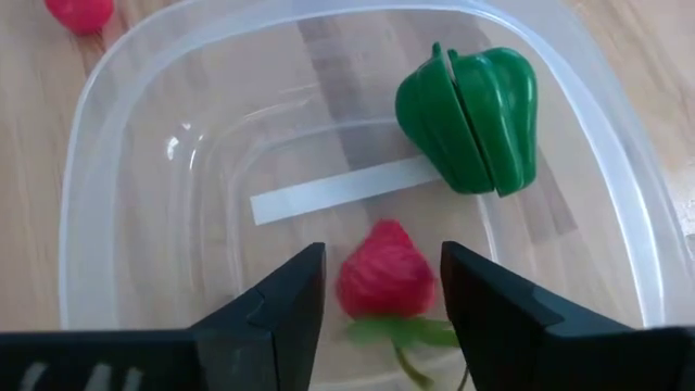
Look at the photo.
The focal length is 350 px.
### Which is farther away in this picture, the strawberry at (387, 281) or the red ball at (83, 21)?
the red ball

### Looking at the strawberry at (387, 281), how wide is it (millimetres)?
30mm

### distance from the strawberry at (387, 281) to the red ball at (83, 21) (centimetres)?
16.5cm

